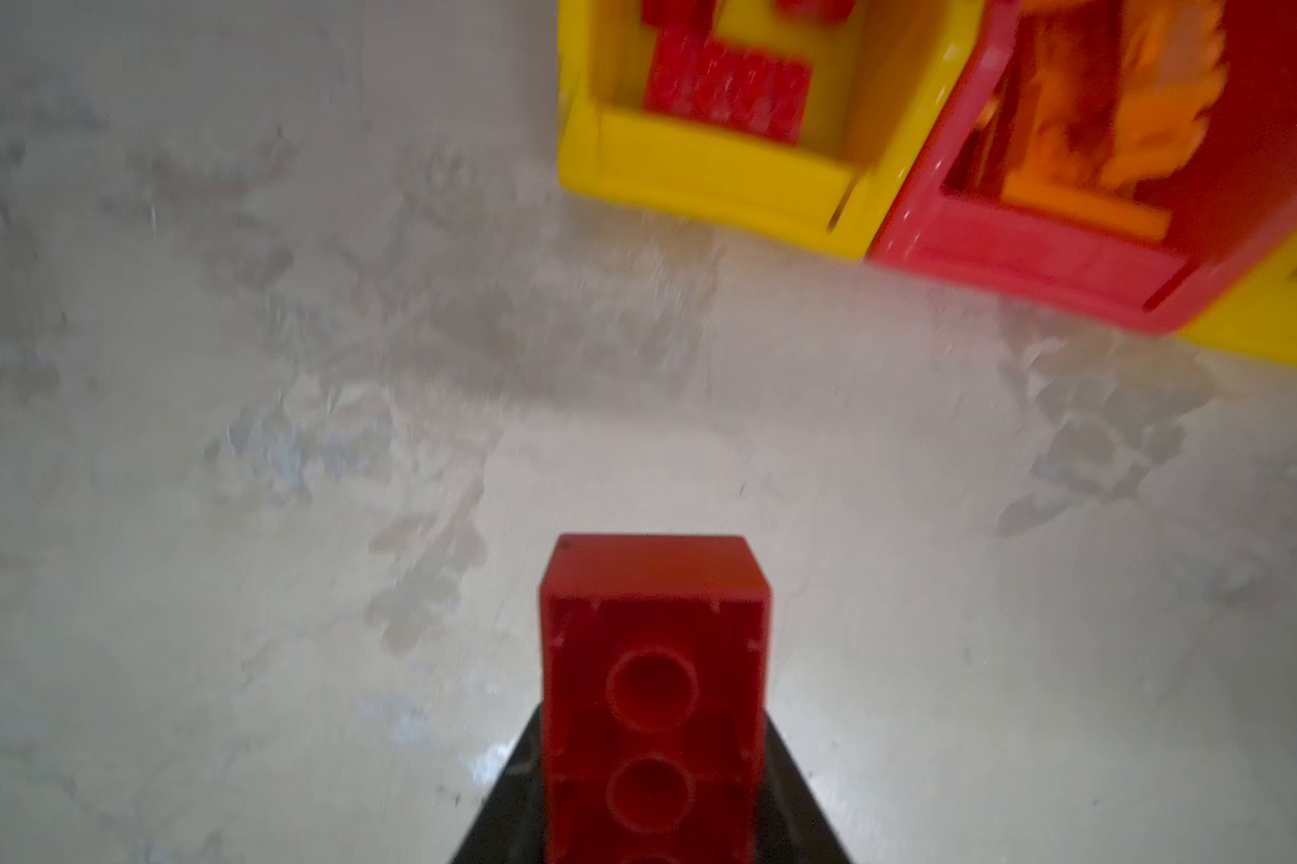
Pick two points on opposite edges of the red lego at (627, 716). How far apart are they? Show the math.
True span ≈ 3.0 cm
Edges: (543, 716), (764, 716)
Span in pixels = 764 - 543 = 221 px
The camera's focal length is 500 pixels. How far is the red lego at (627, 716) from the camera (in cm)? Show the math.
Depth = focal length · true span / span in pixels = 500 · 3.0 / 221 = 6.8 cm
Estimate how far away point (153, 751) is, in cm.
20.7
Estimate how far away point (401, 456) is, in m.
0.213
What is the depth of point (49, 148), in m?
0.215
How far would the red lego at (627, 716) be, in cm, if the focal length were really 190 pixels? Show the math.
Depth = focal length · true span / span in pixels = 190 · 3.0 / 221 = 2.6 cm
